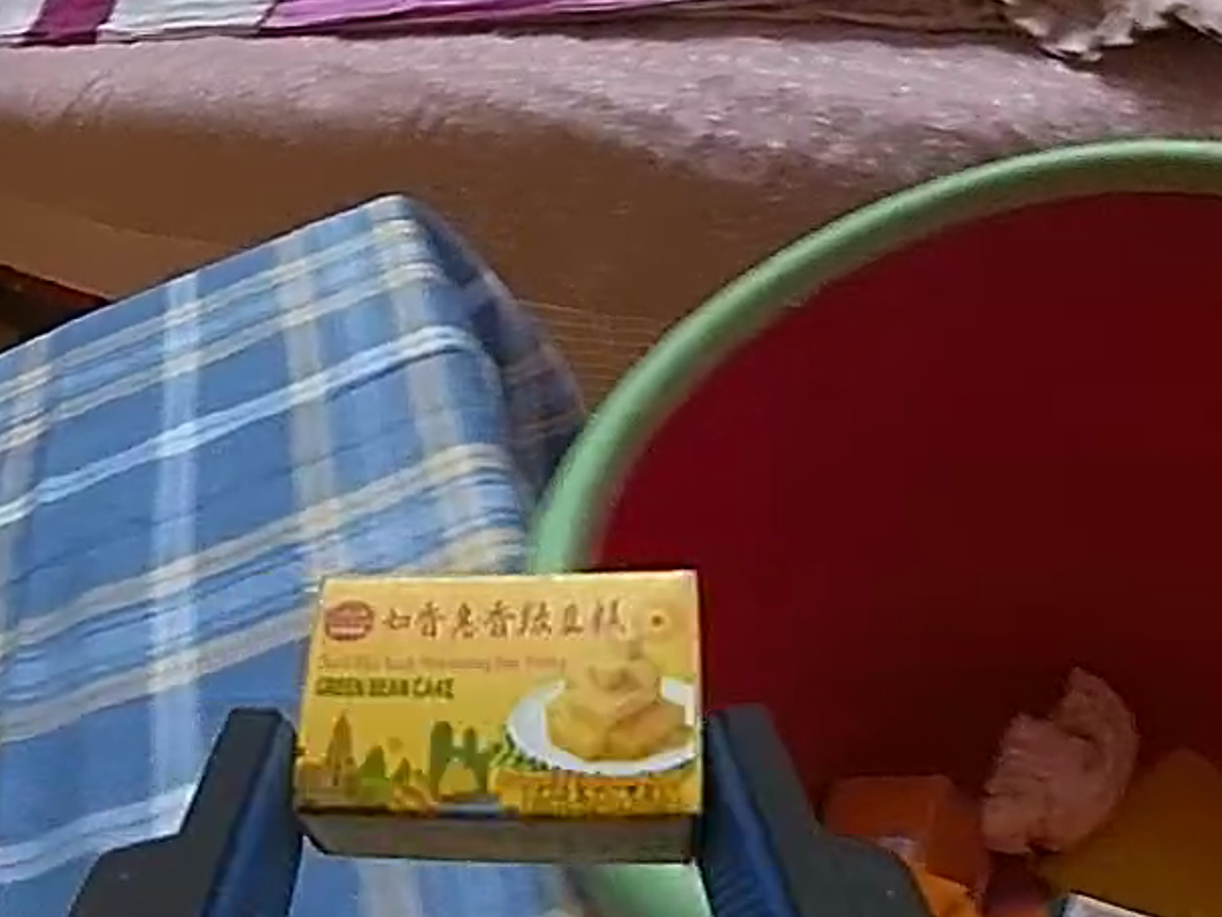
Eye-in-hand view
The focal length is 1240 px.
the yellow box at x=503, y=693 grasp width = 0.039 m
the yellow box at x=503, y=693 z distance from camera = 0.117 m
